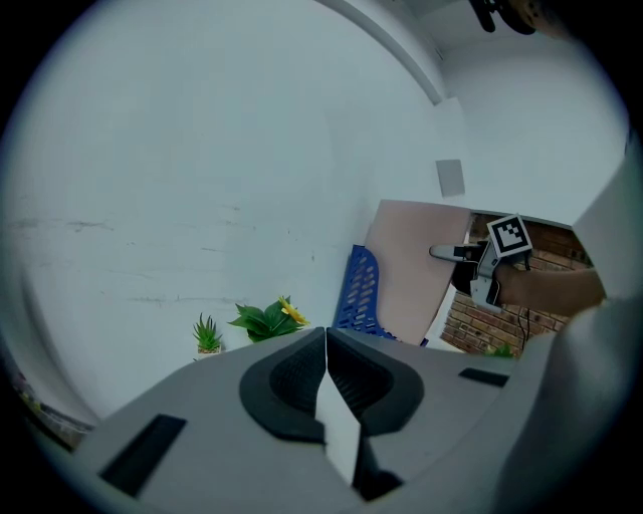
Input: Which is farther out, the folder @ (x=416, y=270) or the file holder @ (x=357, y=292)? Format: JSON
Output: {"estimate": "file holder"}
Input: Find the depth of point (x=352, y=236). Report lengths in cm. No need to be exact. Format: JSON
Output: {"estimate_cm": 44}
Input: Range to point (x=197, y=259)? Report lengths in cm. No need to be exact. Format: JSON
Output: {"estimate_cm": 25}
